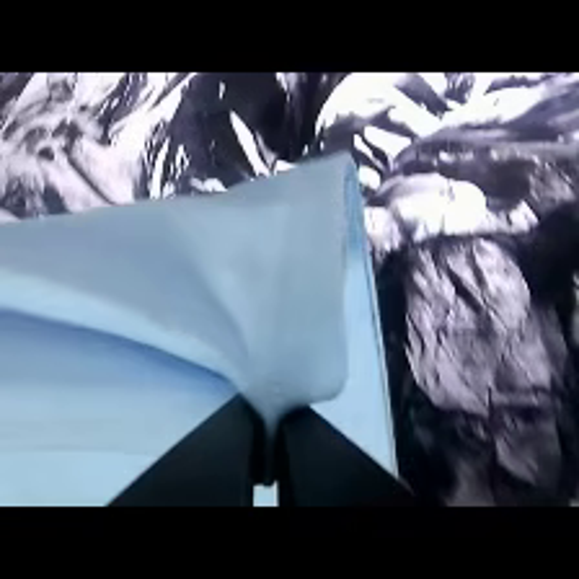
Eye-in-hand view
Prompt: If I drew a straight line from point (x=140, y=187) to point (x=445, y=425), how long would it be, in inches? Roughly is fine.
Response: 8in.

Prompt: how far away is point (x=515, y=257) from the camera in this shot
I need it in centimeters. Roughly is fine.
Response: 27cm.

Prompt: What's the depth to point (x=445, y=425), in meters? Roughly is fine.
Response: 0.30m.

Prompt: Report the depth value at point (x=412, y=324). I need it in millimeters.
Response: 286mm.

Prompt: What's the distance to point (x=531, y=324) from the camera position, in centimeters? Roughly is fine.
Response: 27cm.

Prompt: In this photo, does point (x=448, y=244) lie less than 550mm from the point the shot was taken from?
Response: Yes.

